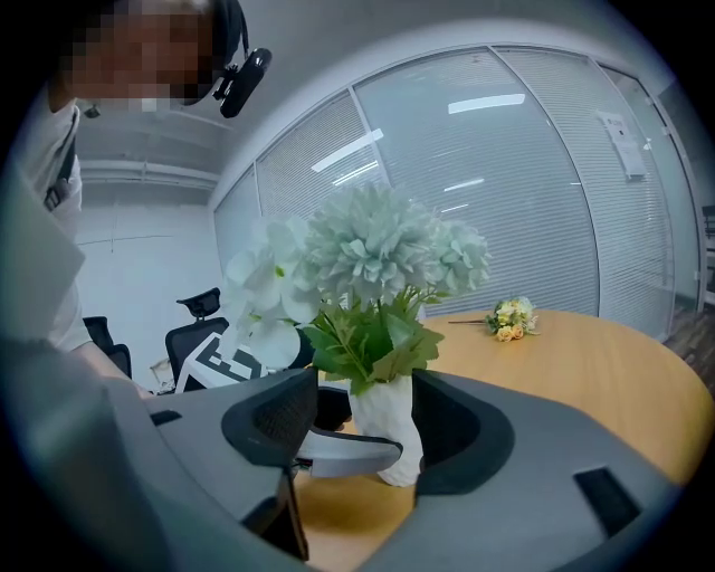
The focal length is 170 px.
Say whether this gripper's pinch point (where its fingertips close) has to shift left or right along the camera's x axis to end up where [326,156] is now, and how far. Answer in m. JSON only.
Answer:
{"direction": "left", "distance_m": 0.214}

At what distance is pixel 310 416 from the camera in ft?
0.254

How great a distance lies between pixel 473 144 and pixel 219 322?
5.603ft

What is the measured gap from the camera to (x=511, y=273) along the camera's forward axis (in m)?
0.661

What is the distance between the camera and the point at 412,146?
753 millimetres

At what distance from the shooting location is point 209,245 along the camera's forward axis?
5.627 ft

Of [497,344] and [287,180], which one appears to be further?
[287,180]

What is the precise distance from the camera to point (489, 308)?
72.8 cm

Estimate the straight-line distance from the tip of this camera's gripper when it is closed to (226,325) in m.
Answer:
1.050

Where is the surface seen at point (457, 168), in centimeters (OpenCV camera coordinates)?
(49.6, -59.1, 68.5)

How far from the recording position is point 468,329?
0.525 m

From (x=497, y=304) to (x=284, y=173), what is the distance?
1.569m

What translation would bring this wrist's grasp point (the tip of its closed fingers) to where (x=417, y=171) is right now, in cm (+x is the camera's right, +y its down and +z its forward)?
(31.3, -65.4, 66.7)

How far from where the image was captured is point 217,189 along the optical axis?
5.350 feet

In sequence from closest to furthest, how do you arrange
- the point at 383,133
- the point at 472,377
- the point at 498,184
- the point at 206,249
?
the point at 472,377 → the point at 498,184 → the point at 383,133 → the point at 206,249

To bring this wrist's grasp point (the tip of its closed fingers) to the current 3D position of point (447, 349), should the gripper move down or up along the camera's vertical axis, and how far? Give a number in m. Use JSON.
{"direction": "down", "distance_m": 0.138}

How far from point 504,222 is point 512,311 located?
0.518 m

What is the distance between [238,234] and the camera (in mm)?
1497

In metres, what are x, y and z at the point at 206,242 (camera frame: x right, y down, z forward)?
(-1.964, -0.533, 1.689)

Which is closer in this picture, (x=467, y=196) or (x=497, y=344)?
(x=497, y=344)

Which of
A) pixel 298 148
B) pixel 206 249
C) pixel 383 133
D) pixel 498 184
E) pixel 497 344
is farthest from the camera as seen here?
pixel 206 249

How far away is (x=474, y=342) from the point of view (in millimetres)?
431

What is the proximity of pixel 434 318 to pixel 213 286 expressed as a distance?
232.9 cm

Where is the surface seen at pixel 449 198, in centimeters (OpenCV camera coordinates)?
(45.0, -43.2, 73.3)

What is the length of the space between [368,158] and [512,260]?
0.962m

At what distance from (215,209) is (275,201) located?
4.327ft

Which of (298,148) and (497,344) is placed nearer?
(497,344)
